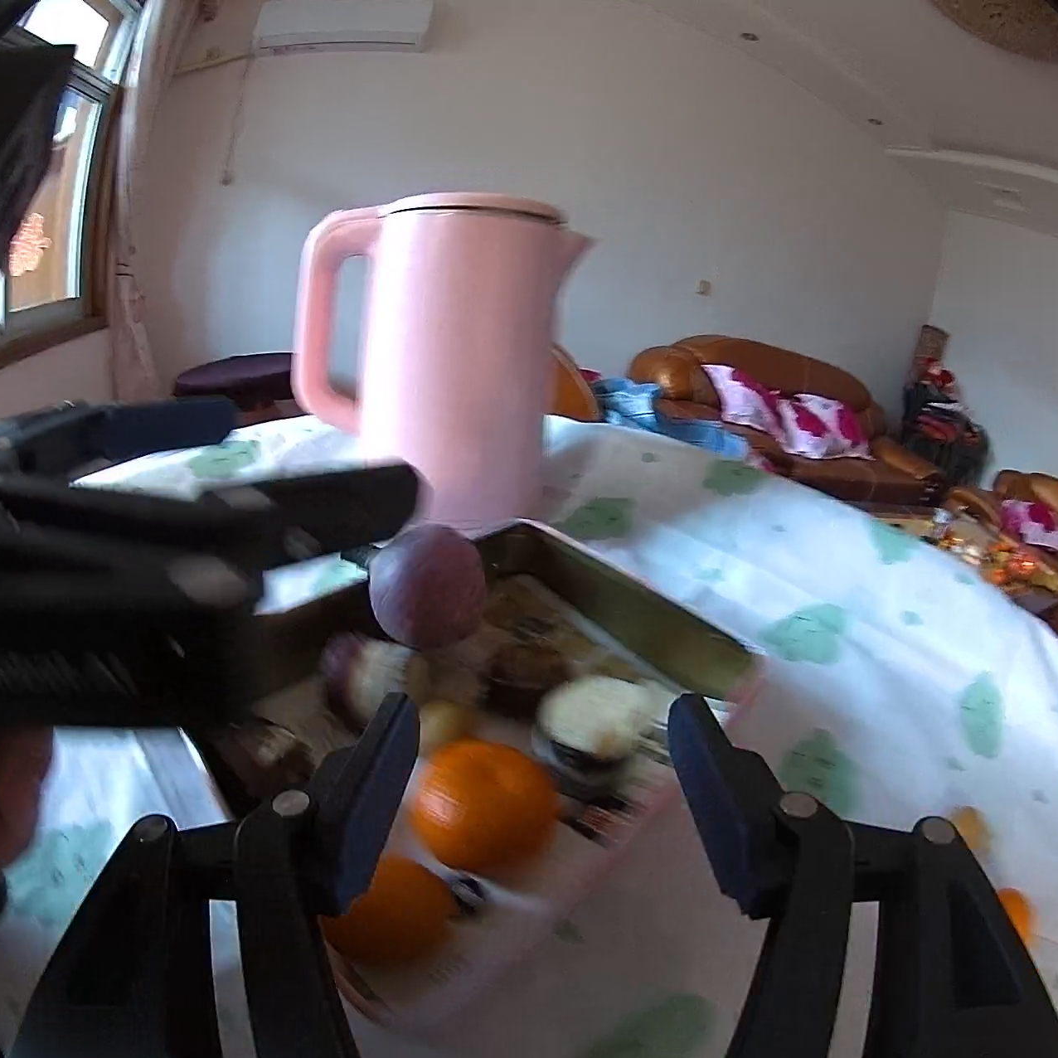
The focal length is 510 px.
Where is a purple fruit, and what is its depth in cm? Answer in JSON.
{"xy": [426, 581], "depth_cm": 18.3}
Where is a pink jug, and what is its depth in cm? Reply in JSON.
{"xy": [468, 274], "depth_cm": 25.6}
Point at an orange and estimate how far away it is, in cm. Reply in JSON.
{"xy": [482, 806], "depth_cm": 13.8}
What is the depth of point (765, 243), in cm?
237.5
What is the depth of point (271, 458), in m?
0.384
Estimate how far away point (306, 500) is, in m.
0.079
